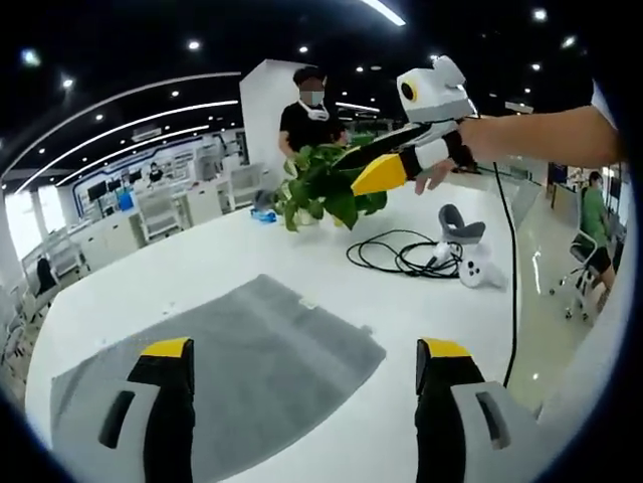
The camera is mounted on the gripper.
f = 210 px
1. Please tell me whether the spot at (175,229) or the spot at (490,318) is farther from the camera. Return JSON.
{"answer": "spot at (175,229)"}
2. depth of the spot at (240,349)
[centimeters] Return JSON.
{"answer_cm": 31.0}
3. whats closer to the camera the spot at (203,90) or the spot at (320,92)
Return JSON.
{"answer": "spot at (320,92)"}
